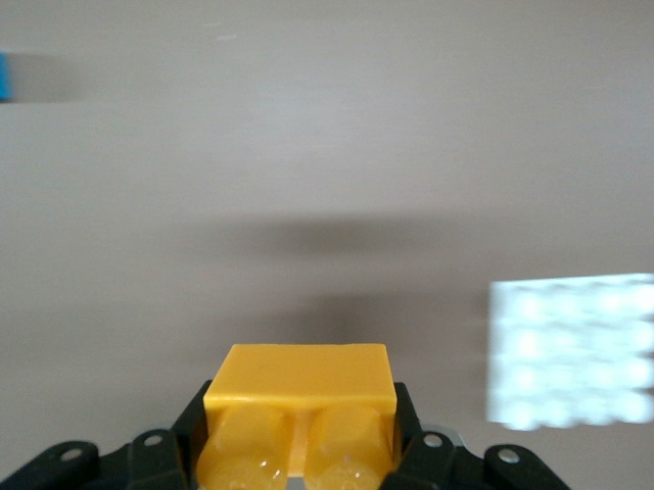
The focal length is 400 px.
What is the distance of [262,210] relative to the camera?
0.302 metres

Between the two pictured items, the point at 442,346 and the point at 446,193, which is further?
the point at 442,346

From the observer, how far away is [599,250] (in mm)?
316

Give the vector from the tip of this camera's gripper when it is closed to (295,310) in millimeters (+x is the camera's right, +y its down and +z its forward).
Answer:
(-17, -13, 154)

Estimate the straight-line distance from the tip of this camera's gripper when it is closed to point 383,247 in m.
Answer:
0.168

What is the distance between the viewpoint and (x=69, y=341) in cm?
31.8

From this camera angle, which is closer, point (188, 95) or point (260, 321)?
point (188, 95)

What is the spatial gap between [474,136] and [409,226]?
82mm

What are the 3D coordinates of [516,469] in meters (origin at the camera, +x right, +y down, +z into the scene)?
(0.046, 0.055, 0.098)

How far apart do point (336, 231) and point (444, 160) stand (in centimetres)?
9.7

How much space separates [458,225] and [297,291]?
13.6cm

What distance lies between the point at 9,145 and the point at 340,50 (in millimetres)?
252

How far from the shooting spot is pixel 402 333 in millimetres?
325

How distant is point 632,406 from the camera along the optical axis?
339mm

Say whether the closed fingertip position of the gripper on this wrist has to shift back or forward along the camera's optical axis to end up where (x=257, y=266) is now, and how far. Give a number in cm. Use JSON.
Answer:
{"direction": "forward", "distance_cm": 14.6}

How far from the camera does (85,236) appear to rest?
303 millimetres

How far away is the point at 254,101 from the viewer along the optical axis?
0.940ft

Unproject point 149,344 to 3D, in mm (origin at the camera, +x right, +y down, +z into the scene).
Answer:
(-147, 77, 320)

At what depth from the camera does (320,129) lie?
0.957ft

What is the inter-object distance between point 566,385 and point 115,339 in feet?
1.233

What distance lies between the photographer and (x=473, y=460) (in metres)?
0.110

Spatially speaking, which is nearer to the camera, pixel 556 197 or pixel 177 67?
pixel 177 67

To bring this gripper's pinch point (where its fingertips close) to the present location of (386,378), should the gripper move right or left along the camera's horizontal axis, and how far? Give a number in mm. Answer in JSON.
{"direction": "right", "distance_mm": 30}

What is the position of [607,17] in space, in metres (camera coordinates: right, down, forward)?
(0.198, -0.165, 0.281)

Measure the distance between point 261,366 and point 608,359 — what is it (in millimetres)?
319
